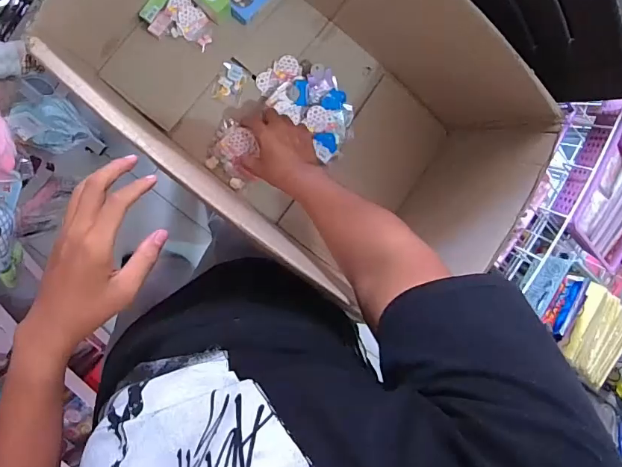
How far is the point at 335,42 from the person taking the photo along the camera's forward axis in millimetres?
730

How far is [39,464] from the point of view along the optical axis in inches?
12.48

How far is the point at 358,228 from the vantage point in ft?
1.561

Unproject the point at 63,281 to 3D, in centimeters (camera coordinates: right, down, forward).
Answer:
(-19.7, 4.4, 33.3)

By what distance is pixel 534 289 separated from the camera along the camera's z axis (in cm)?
50.1

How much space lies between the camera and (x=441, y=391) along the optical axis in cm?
23.5

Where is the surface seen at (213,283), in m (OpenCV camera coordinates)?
(-0.152, 0.080, 0.713)

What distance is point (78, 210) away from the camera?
35.5 centimetres

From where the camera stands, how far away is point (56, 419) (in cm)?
33.9

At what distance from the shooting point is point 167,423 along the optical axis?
0.297m

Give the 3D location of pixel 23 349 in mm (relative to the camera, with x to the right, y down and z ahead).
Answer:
(-234, 108, 327)

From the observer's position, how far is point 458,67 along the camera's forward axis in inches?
22.95
